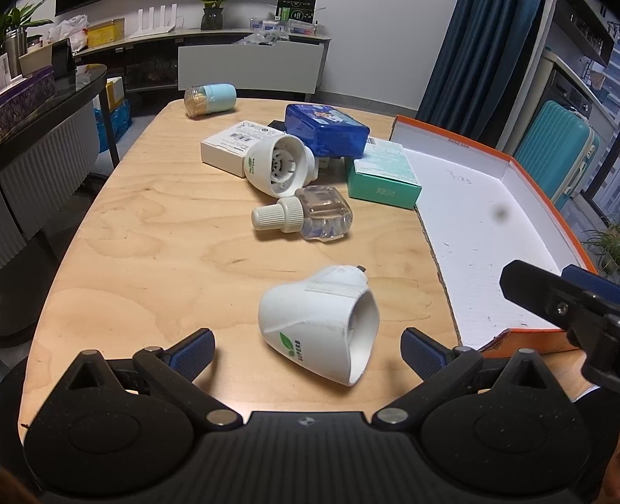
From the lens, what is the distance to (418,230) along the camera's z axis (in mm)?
255

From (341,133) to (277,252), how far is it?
0.412ft

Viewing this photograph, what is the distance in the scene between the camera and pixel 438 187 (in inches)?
12.42

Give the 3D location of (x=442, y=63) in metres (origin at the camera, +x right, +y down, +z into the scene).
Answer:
(0.726, -1.111, 1.151)

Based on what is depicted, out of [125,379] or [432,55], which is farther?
[432,55]

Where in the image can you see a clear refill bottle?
[310,213]

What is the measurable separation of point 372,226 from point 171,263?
0.552ft

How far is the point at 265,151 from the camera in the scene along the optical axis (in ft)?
0.692

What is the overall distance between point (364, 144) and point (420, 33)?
1.606 metres

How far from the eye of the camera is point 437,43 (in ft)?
3.845

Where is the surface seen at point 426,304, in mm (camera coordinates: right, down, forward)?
(87, 27, 201)

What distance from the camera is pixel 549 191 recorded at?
99.0 cm

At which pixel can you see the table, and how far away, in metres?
(155,240), 0.200 metres

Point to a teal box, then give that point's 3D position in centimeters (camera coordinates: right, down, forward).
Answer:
(382,174), at (6.8, -8.7, 25.3)

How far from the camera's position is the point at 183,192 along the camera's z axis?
24.1cm

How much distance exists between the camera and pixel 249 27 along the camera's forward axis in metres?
0.919

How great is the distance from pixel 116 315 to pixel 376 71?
1776mm

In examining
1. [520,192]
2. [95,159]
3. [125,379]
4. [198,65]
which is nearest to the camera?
[125,379]

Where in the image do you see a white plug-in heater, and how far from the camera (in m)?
[320, 328], 0.123 m

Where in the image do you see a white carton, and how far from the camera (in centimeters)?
[232,143], 26.0 centimeters

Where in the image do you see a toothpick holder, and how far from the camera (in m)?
(209, 98), 0.333 m

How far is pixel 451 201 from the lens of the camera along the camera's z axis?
0.301 metres

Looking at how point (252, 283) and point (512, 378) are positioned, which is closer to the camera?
point (512, 378)
